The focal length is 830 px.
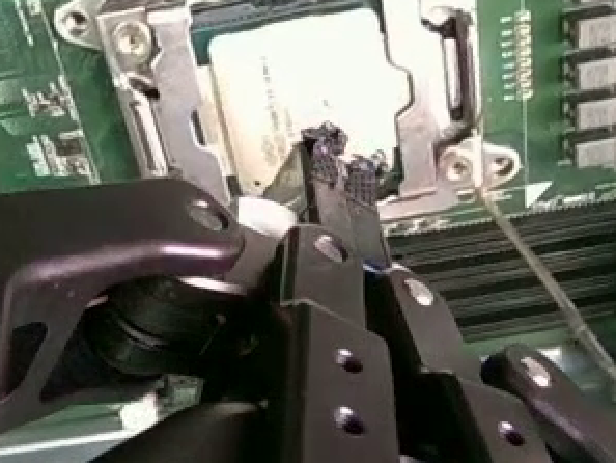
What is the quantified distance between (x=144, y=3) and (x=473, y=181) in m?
0.09

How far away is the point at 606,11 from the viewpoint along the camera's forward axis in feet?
0.61

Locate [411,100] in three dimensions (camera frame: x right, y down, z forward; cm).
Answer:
(2.4, -3.0, 19.3)

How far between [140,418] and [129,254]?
0.14 metres

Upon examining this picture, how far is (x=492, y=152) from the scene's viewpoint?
0.21m

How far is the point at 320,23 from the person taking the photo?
0.592 feet

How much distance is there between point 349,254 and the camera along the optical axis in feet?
0.42

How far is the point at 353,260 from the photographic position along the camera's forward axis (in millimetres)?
129

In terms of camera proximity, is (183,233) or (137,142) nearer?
(183,233)

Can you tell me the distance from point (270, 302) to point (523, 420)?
0.04m

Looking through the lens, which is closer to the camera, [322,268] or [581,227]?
[322,268]

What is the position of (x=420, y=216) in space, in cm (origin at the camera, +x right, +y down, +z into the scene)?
(2.9, -0.4, 21.8)

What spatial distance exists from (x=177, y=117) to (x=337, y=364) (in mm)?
110

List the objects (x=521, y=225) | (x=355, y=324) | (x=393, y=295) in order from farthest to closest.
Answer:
1. (x=521, y=225)
2. (x=393, y=295)
3. (x=355, y=324)

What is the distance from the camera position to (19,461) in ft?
0.79

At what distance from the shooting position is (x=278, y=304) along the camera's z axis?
108mm

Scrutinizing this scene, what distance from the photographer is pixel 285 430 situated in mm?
80

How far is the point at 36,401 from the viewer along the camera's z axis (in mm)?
101

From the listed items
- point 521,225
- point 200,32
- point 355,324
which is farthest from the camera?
point 521,225

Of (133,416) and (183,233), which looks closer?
(183,233)

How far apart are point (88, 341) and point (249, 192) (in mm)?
96

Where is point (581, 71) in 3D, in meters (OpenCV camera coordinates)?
(0.063, -0.037, 0.192)
